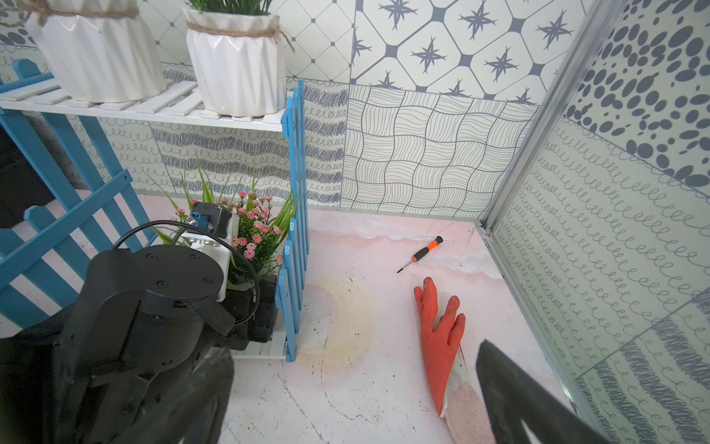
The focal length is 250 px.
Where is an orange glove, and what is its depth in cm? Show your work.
Pixel: (442, 338)
Endpoints: (421, 348), (459, 343)
Span in pixels = sqrt((459 - 421)^2 + (348 - 343)^2) = 38 px
Real span: about 5.5 cm
Distance from the camera = focal length * real span / span in pixels = 250 * 5.5 / 38 = 36.2 cm
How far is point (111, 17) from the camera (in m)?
0.228
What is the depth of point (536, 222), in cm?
52.5
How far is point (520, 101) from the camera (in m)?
0.496
